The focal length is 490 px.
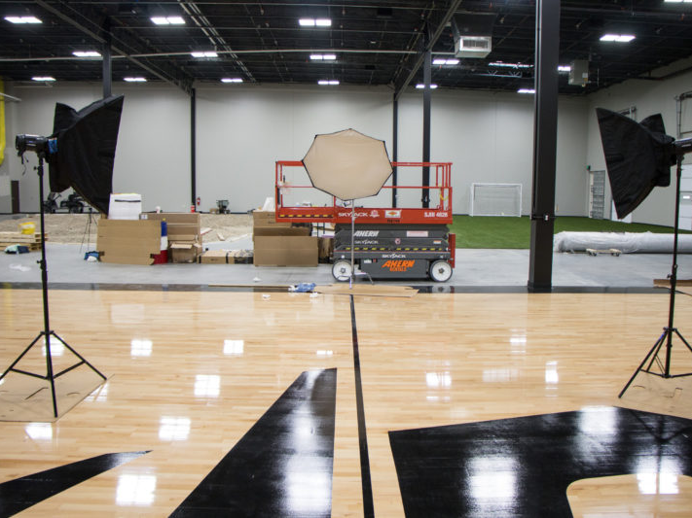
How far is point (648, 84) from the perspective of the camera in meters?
20.6

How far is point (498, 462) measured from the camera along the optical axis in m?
2.50

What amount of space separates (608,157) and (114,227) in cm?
899

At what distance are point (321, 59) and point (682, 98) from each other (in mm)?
13687

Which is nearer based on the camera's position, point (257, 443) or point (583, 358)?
point (257, 443)

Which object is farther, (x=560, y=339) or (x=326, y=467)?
(x=560, y=339)

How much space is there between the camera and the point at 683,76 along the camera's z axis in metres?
18.5

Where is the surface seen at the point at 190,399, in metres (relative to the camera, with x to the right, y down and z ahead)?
(-1.03, 0.94, 3.27)

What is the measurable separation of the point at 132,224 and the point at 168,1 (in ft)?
24.5

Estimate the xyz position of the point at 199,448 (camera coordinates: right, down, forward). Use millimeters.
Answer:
(-780, 1008, 2621)

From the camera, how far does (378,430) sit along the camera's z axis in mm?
2849

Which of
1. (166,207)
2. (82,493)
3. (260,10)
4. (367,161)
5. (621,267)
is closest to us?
(82,493)

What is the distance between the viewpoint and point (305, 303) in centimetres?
635

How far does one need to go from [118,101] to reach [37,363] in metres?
2.24

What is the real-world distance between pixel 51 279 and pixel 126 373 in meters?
5.19

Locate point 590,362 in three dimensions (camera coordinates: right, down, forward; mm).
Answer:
(2032, 866, 4088)

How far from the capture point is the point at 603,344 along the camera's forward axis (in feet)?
15.2

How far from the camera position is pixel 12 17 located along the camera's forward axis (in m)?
14.9

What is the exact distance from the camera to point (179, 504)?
6.96ft

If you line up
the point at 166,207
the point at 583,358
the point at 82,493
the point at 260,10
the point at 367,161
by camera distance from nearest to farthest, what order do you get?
the point at 82,493 < the point at 583,358 < the point at 367,161 < the point at 260,10 < the point at 166,207

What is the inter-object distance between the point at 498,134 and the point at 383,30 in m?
11.1

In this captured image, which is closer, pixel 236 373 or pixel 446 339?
pixel 236 373

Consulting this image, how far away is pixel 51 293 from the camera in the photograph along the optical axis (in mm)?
6688
